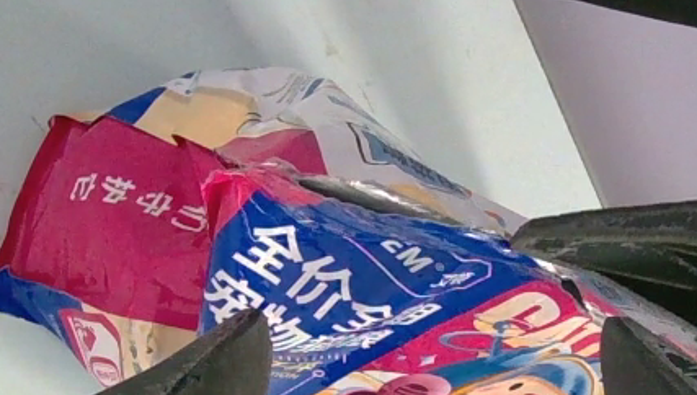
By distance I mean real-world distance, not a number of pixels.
So how far is pixel (213, 337) from pixel (275, 270)? Use a full sentence.
The real-world distance between pixel (213, 337) and pixel (275, 270) is approximately 94 mm.
Is pixel (263, 188) located more distant from the camera compared to pixel (294, 351)?
no
closer to camera: pixel (449, 39) or pixel (537, 341)? Use a full sentence.
Looking at pixel (449, 39) and pixel (537, 341), what sits nearer the lens is pixel (537, 341).
Guess how far pixel (213, 337) is from the lens. Use a full sentence.
Along the camera's viewing axis, pixel (213, 337) is 131 mm out.
farther from camera: pixel (10, 394) than pixel (275, 270)?
yes
